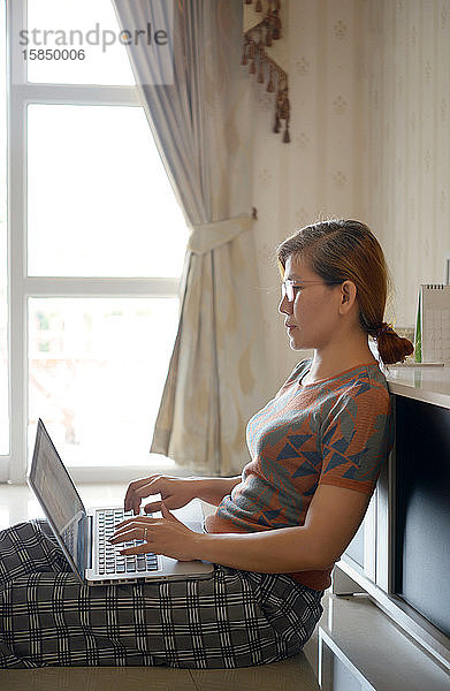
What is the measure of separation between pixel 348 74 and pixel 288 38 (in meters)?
0.34

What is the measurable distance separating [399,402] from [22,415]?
9.07 ft

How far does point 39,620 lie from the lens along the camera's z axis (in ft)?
5.00

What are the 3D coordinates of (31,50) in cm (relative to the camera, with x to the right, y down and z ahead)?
(-92, -141, 413)

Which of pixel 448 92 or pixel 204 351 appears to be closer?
pixel 448 92

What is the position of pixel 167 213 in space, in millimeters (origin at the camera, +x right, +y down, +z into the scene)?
(-285, -653, 4285)

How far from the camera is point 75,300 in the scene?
4.25 meters

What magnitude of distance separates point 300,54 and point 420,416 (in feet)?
9.63

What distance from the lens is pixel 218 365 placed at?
414 centimetres

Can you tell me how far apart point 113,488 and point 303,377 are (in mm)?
2466

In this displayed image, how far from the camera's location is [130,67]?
4.12m

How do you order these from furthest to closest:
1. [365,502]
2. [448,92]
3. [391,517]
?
[448,92], [391,517], [365,502]

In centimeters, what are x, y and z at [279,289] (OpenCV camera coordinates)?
(27, -27, 426)

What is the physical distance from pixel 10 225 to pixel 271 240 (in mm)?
1258

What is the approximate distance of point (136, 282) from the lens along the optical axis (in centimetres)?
426

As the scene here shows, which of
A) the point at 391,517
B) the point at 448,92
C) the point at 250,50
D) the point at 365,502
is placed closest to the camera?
the point at 365,502

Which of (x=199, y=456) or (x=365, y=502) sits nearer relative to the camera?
(x=365, y=502)

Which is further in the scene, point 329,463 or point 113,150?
point 113,150

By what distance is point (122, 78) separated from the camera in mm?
4207

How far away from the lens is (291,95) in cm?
421

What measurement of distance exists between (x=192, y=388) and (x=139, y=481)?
2.28 m

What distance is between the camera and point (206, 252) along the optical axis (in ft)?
13.6

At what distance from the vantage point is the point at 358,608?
2359mm
